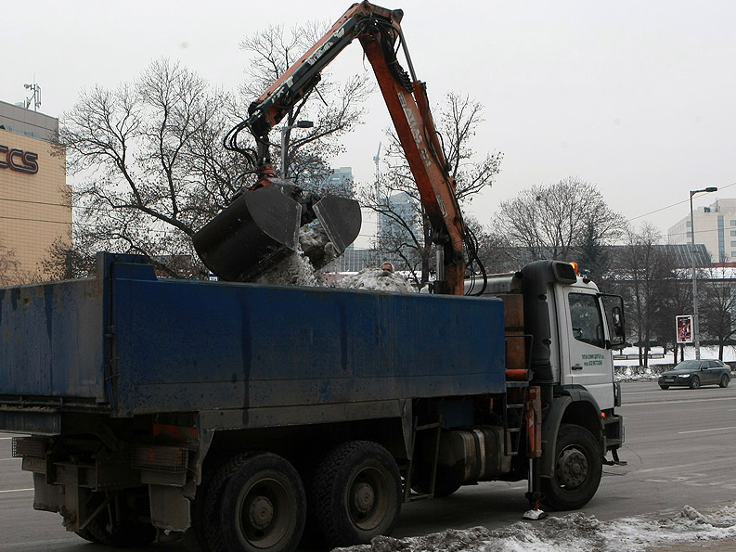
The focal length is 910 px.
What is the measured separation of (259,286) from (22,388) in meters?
2.01

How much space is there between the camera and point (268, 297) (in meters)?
7.14

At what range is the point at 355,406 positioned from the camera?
7778 millimetres

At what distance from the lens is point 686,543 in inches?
323

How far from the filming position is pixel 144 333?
249 inches

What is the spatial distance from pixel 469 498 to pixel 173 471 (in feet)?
18.5

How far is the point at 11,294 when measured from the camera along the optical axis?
714cm

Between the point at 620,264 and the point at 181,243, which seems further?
the point at 620,264

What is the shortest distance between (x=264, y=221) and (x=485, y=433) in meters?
3.14

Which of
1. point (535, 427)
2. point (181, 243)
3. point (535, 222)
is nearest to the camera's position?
point (535, 427)

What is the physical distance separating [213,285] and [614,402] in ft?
21.1

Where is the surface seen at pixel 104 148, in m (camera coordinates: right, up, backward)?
(-10.59, 5.11, -36.13)

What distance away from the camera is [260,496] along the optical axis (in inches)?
281

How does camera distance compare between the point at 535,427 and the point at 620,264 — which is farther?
the point at 620,264

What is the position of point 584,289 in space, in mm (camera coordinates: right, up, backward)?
(2575, -166, -10938)

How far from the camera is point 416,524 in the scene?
9.44 metres

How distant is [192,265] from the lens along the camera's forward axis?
34.6m

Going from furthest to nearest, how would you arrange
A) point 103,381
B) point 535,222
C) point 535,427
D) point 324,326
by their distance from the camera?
point 535,222
point 535,427
point 324,326
point 103,381

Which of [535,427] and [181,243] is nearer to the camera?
[535,427]

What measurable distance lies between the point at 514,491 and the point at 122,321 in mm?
7268

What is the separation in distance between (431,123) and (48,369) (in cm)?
615

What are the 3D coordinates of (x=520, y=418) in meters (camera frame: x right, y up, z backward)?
(1.63, -1.53, -9.79)

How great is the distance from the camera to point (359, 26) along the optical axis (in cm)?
1087
